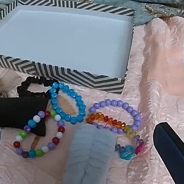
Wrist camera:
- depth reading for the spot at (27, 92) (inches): 10.5
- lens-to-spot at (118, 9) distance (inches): 15.7
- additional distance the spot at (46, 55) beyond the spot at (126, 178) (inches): 5.6
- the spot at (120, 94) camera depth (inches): 11.3
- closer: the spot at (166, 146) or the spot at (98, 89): spot at (166, 146)
